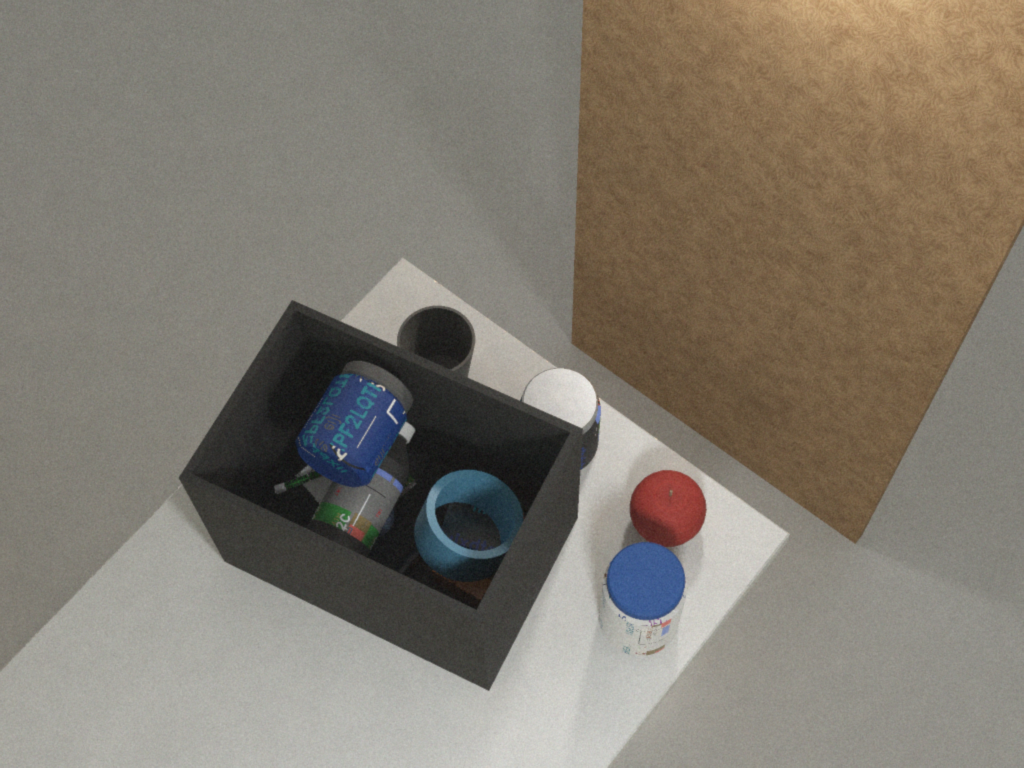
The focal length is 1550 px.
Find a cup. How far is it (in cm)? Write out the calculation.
Pixel: (439, 337)
Edge pixels: (406, 319), (473, 349)
Apparent span = √((473 − 406)² + (349 − 319)²) = 73 px
Real span ≈ 7.8 cm
Distance = focal length × real span / apparent span = 1550 × 7.8 / 73 = 165.6 cm
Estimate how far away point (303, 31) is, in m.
2.77
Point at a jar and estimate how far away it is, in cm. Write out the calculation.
Pixel: (355, 424)
Edge pixels: (324, 475), (386, 371)
Apparent span = √((386 − 324)² + (475 − 371)²) = 121 px
Real span ≈ 11.1 cm
Distance = focal length × real span / apparent span = 1550 × 11.1 / 121 = 142.2 cm
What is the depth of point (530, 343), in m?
2.48
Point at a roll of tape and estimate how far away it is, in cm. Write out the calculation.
Pixel: (480, 497)
Edge pixels: (442, 575), (491, 476)
Apparent span = √((491 − 442)² + (575 − 476)²) = 110 px
Real span ≈ 10.3 cm
Distance = focal length × real span / apparent span = 1550 × 10.3 / 110 = 145.1 cm
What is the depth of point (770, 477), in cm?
235.1
